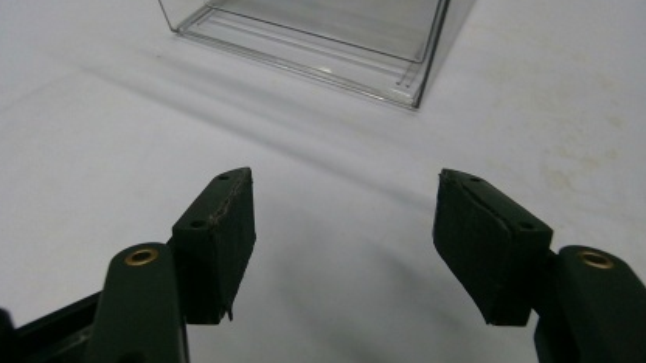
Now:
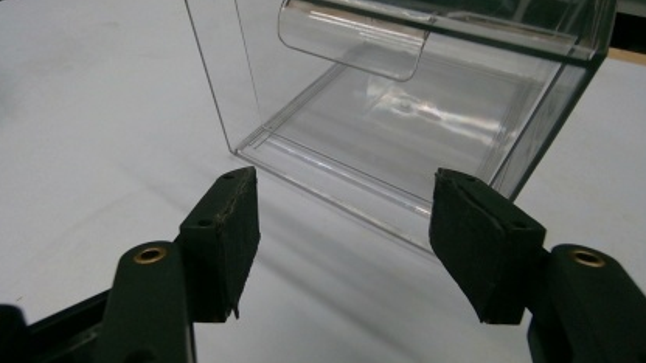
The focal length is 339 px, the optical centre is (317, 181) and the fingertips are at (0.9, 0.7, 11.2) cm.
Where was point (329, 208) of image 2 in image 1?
[279, 72]
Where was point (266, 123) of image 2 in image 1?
[209, 1]
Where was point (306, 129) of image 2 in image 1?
[253, 3]
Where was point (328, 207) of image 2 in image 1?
[278, 71]
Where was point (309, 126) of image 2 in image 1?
[256, 1]
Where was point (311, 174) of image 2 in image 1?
[262, 44]
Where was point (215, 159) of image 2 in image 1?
[156, 40]
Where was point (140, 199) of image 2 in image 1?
[76, 80]
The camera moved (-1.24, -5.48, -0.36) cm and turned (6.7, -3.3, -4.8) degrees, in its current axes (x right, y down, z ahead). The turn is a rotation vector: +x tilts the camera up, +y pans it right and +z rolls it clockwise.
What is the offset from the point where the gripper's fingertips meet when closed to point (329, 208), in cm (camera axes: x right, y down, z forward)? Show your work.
Same point in image 1: (279, 72)
Lens distortion: small
Without the rotation = (279, 72) rotated by (-6.7, 3.3, 4.8) degrees = (307, 113)
Disparity in y = 113 − 208 = -95 px
Pixels from centre = 113 − 181 = -68 px
Depth = (focal length × move down − pixels from centre × move ahead) / disparity = (339 × (-5.48) − (-68) × (-0.36)) / (-95) = (-1857.72 − 24.48) / (-95) = -1882.2 / (-95) = 19.8 cm
Right of the camera = (x − centre x) × depth / focal length = (329 − 317) × 19.8 / 339 = 0.7 cm
Down from the camera = (y − centre y) × depth / focal length = (208 − 181) × 19.8 / 339 = 1.6 cm
Offset = (right, down, depth) − fingertips = (0.7, 1.6, 19.8) − (0.9, 0.7, 11.2) = (-0.2, 0.9, 8.6) cm
Between the fingers? no
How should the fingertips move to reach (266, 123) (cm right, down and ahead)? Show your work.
Same point in image 1: (209, 1)
Lens distortion: small
Without the rotation = (209, 1) rotated by (-6.7, 3.3, 4.8) degrees = (248, 44)
Disparity in y = 44 − 123 = -79 px
Pixels from centre = 44 − 181 = -137 px
Depth = (focal length × move down − pixels from centre × move ahead) / disparity = (339 × (-5.48) − (-137) × (-0.36)) / (-79) = (-1857.72 − 49.32) / (-79) = -1907.04 / (-79) = 24.1 cm
Right of the camera = (x − centre x) × depth / focal length = (266 − 317) × 24.1 / 339 = -3.6 cm
Down from the camera = (y − centre y) × depth / focal length = (123 − 181) × 24.1 / 339 = -4.1 cm
Offset = (right, down, depth) − fingertips = (-3.6, -4.1, 24.1) − (0.9, 0.7, 11.2) = (-4.5, -4.8, 12.9) cm
Between the fingers? no
